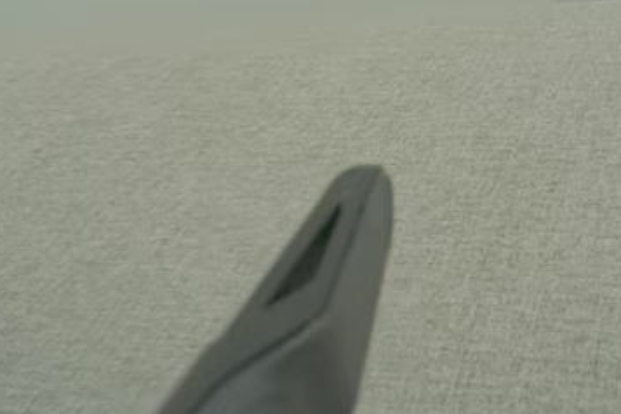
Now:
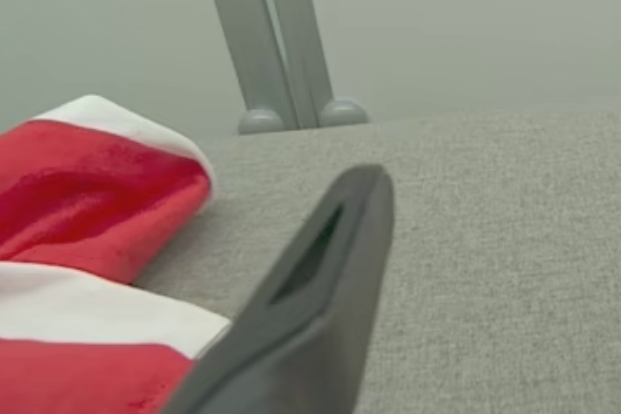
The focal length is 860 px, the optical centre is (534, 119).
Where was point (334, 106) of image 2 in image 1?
out of view
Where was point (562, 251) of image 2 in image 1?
out of view
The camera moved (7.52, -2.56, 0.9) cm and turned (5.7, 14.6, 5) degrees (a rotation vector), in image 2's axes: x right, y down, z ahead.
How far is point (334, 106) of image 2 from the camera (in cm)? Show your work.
Match in image 1: out of view, so can't triangulate
Depth by eye ~ 72.5 cm
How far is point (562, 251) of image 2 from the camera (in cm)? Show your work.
Match in image 1: out of view, so can't triangulate
Depth by eye ~ 30.3 cm
